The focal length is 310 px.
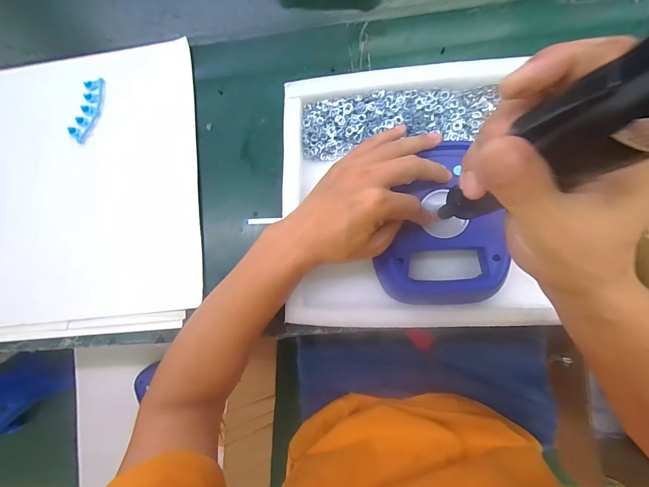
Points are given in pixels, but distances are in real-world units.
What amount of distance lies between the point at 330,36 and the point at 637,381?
48.3 cm

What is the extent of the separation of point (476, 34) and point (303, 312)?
1.360ft

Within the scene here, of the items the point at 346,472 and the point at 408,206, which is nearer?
the point at 408,206

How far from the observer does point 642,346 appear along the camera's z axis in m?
0.201

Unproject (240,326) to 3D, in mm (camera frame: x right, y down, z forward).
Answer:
(-86, 85, 313)

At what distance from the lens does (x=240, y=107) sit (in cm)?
42.4

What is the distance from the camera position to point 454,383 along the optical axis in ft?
1.854

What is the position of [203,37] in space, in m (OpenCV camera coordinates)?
(-0.172, -0.293, 0.438)

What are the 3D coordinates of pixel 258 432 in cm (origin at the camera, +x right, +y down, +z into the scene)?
(-18.4, 52.7, 85.7)

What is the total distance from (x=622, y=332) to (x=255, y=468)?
0.926 m

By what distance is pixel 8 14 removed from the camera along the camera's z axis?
54.0cm

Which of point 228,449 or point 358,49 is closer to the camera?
point 358,49

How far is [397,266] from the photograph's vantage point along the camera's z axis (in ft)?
1.076

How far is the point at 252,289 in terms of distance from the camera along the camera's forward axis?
31.2 centimetres

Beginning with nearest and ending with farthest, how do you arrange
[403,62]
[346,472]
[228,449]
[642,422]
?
1. [642,422]
2. [346,472]
3. [403,62]
4. [228,449]

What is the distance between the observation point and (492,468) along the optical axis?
35.4 cm

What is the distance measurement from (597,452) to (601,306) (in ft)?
2.033

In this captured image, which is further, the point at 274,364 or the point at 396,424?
the point at 274,364

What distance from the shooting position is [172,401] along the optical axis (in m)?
0.320

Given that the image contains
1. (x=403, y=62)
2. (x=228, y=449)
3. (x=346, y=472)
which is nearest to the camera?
(x=346, y=472)

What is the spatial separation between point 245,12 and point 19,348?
0.564 metres

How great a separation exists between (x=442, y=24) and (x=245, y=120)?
0.958 feet

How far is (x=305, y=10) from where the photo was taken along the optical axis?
43.6 centimetres
